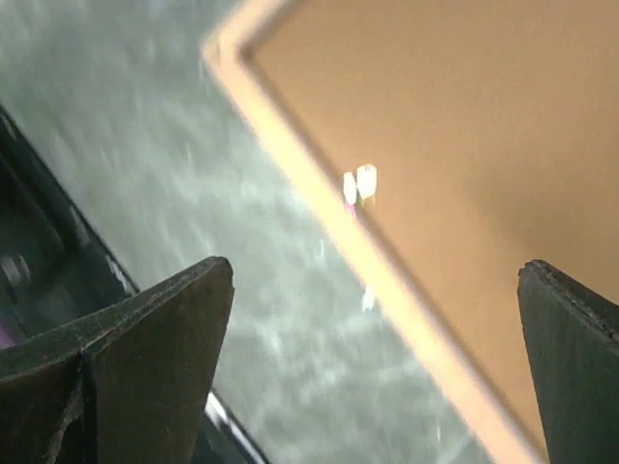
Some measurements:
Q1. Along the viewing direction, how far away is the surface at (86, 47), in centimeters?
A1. 34.3 cm

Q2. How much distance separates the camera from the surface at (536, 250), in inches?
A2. 9.1 in

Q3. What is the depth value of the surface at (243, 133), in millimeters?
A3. 301 mm

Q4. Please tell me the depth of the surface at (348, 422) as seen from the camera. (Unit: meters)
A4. 0.293 m

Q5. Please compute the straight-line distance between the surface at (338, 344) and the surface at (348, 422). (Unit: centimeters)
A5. 4.1 cm

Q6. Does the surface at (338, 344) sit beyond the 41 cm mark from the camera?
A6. no

